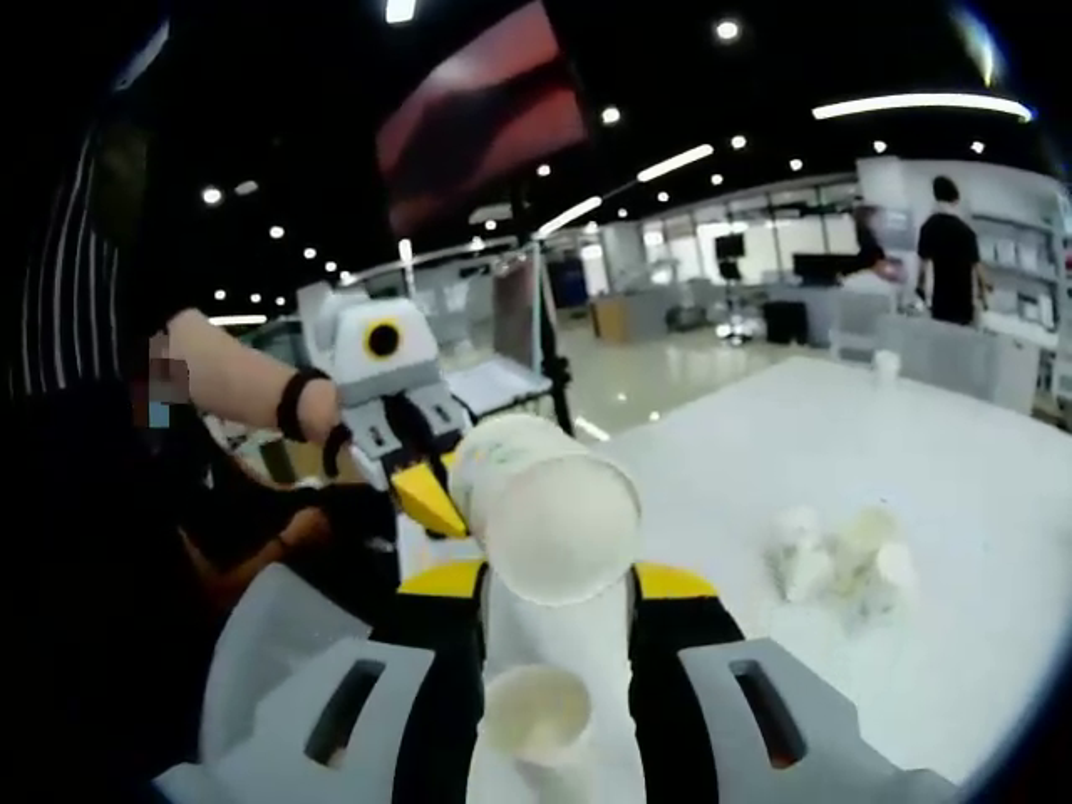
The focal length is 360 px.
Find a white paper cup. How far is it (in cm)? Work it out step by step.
Pixel: (553, 511)
Opposite edges: (482, 542), (613, 465)
Apparent span = sqrt((613 - 482)^2 + (542 - 465)^2) = 152 px
Actual span: about 4.7 cm
Distance = focal length * actual span / apparent span = 360 * 4.7 / 152 = 11.1 cm
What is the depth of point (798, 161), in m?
3.15
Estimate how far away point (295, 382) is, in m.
0.27
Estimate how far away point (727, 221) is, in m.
4.51
